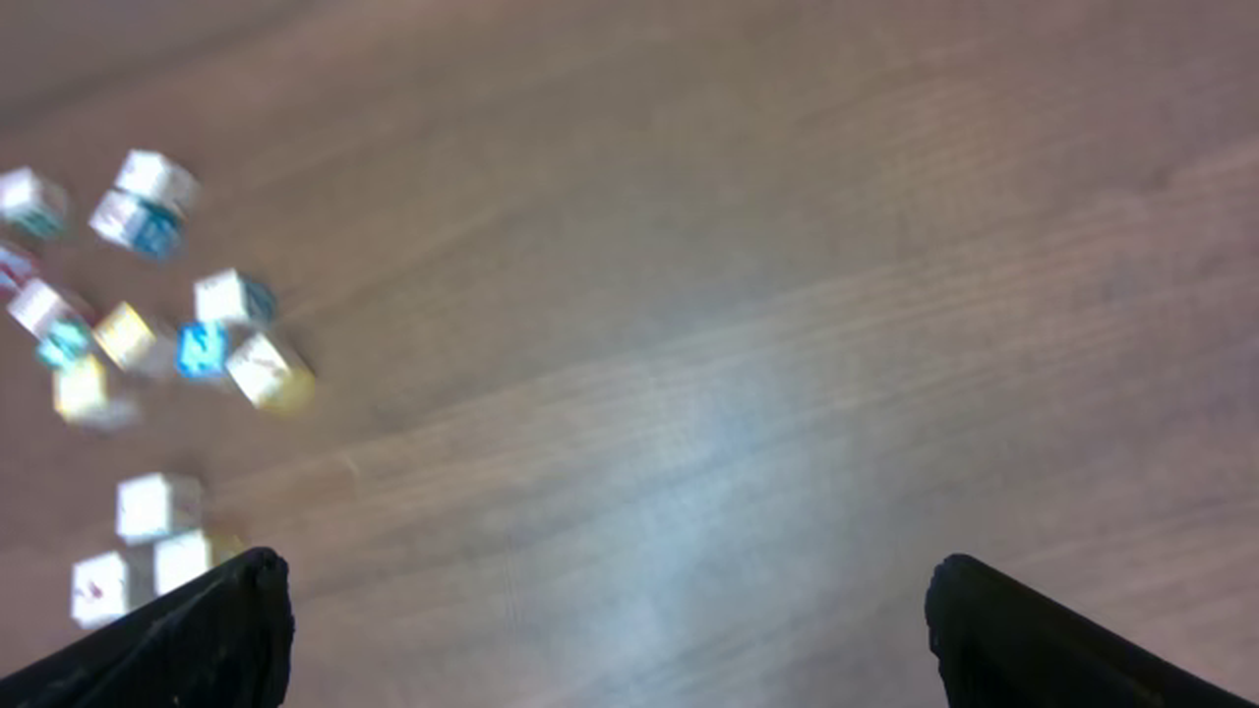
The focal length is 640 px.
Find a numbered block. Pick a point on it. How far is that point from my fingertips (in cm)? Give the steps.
Where the fingertips would meet: at (622, 586), depth ≈ 9.5 cm
Numbered block: at (32, 197), depth ≈ 46.4 cm
Forward = object depth - fingertip depth = 46.4 - 9.5 = 36.9 cm
Right of the fingertips ≈ -43.4 cm
Down from the fingertips ≈ -14.8 cm
Total distance = √(forward² + right² + down²) = √(36.9² + (-43.4)² + (-14.8)²) = 58.9 cm
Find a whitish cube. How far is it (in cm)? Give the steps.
Location: (233, 301)
Edges: (235, 270), (235, 323)
Apparent span = 323 - 270 = 53 px
Actual span ≈ 3.5 cm
Depth = focal length · actual span / apparent span = 640 · 3.5 / 53 = 42.3 cm
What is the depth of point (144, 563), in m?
0.390
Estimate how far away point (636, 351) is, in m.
0.373
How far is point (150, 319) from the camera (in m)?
0.421
